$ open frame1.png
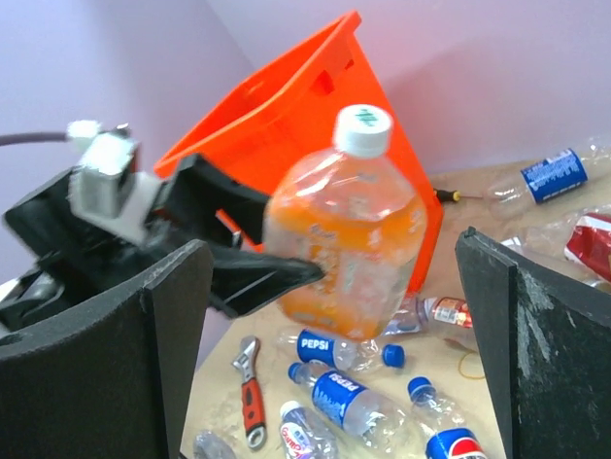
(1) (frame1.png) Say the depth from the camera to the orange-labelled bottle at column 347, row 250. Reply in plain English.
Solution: 28.3 cm or so.
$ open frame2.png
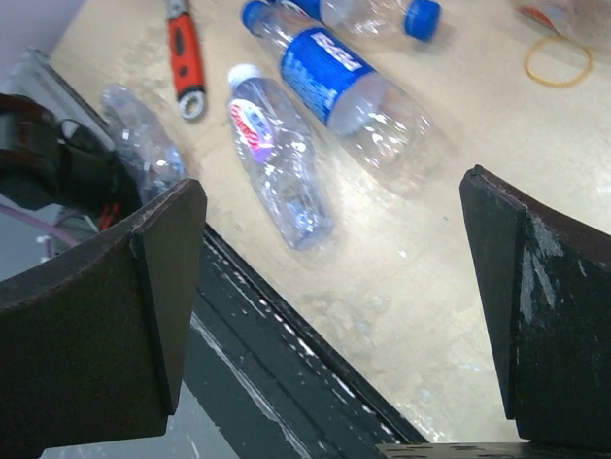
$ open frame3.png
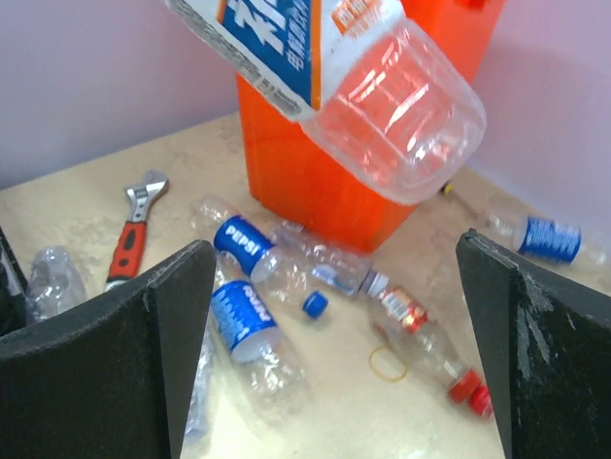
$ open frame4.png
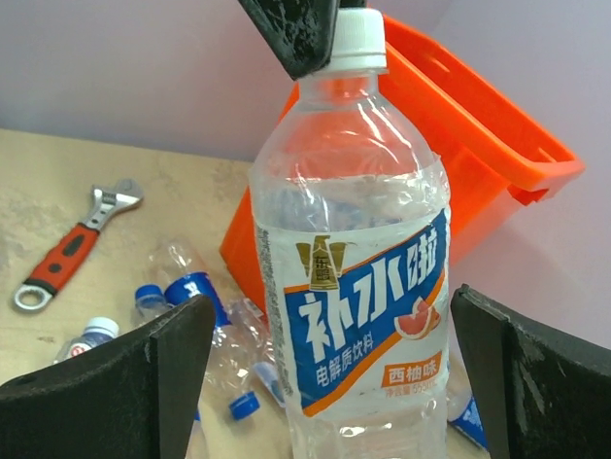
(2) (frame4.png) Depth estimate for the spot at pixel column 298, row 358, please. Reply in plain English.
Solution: The depth is 12.9 cm.
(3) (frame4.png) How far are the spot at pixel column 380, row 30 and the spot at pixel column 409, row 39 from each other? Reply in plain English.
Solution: Around 40.7 cm.
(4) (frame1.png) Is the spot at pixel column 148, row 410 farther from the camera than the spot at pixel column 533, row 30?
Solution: no
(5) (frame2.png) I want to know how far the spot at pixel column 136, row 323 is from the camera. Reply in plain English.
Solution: Maybe 10.0 cm.
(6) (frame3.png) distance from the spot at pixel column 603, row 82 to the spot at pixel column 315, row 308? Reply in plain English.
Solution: It comes to 50.0 cm.
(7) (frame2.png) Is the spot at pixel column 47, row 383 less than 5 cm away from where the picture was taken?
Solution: no
